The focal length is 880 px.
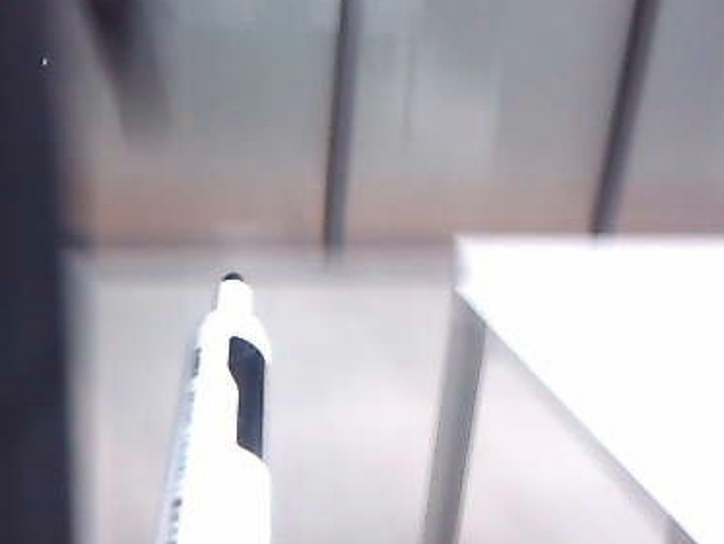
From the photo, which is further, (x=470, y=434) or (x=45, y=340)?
(x=470, y=434)

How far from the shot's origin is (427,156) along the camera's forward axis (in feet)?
9.76

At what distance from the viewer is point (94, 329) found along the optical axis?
2407 millimetres

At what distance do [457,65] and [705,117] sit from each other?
2.688 feet

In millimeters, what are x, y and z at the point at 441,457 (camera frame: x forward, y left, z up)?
(1187, -106, -248)

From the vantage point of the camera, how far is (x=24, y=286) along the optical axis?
0.706 ft

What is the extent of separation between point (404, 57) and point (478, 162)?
17.53 inches

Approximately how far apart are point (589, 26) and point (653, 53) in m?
0.21

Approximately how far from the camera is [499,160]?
3.03 m

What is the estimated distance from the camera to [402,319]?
110.33 inches

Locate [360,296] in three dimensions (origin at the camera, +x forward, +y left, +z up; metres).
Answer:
(2.943, 0.007, -0.081)

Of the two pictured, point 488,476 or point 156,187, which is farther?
point 156,187

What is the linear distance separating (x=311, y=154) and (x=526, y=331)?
79.32 inches

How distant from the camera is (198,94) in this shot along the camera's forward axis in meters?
2.73

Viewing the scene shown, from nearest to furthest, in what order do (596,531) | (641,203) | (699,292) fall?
(699,292) < (596,531) < (641,203)

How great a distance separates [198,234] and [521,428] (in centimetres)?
124.9

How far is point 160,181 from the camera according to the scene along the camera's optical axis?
9.228 feet

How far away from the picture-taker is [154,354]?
231.8 cm

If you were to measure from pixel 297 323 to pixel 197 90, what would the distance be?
0.79m

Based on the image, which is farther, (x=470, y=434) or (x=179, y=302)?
(x=179, y=302)

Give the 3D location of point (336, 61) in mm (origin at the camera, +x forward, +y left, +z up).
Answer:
(2778, 80, 657)

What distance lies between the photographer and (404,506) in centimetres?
192.0

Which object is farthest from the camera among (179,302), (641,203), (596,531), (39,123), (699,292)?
(641,203)
